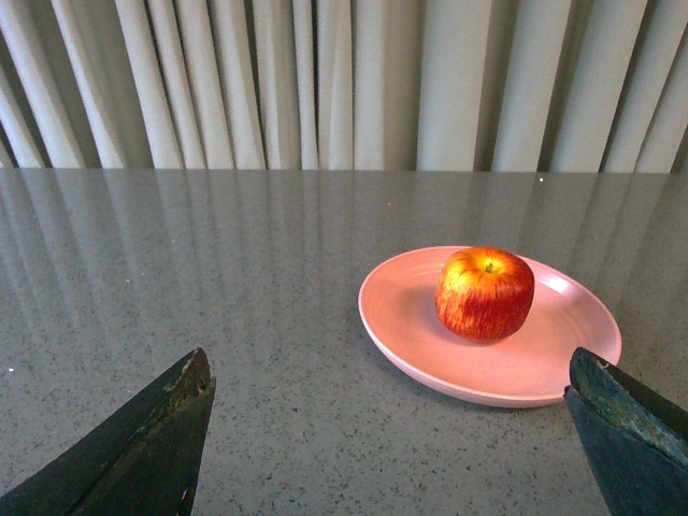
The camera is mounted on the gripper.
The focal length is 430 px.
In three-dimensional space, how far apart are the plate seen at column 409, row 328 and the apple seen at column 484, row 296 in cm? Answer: Approximately 7.4 cm.
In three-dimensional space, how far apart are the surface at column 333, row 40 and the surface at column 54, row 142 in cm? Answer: Approximately 50.0 cm.
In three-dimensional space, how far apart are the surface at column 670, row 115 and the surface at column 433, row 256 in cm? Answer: Approximately 54.0 cm.
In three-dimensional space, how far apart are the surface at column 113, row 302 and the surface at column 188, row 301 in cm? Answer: Approximately 6.9 cm.
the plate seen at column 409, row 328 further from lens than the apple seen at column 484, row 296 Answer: Yes.
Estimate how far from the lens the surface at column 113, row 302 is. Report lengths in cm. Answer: About 38.8 cm from the camera.
